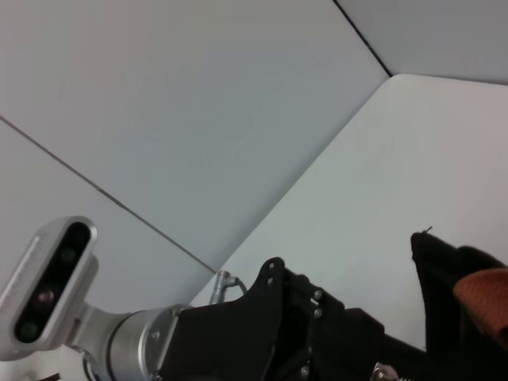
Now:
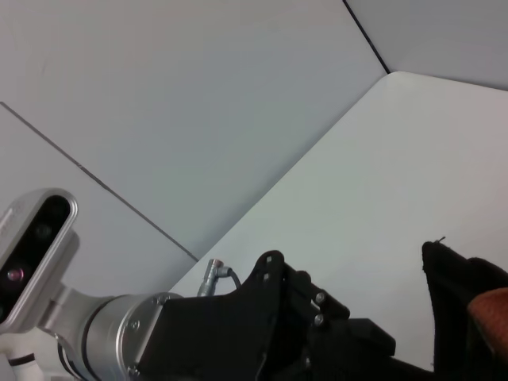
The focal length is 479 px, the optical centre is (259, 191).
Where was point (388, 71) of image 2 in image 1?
[390, 75]
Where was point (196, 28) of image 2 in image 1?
[198, 48]
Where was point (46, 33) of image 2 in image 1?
[56, 63]
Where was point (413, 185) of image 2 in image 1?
[418, 184]
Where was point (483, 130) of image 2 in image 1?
[485, 126]
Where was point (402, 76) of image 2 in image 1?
[404, 78]
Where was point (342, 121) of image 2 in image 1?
[347, 127]
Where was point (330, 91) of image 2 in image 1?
[334, 98]
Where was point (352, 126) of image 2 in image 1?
[357, 131]
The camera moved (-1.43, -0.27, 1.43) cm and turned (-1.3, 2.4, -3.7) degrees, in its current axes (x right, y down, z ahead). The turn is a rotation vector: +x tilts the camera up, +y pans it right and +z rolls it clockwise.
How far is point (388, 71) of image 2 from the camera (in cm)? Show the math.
Same point in image 1: (390, 75)
Lens distortion: small
With the camera's turn undone = (390, 75) rotated by (1.3, -2.4, 3.7) degrees = (377, 73)
Parallax in x = 377 - 388 = -11 px
Pixels from centre = 377 - 259 = 118 px
Depth = (focal length * move right - pixels from centre * move ahead) / parallax = (479 * (-1.43) - 118 * 1.43) / (-11) = (-684.97 - 168.74) / (-11) = -853.71 / (-11) = 77.6 cm
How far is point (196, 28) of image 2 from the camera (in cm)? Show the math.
Same point in image 1: (198, 48)
Lens distortion: small
With the camera's turn undone = (198, 48) rotated by (1.3, -2.4, 3.7) degrees = (187, 31)
Parallax in x = 187 - 196 = -9 px, too small to triangulate
Estimated depth: about 62.1 cm
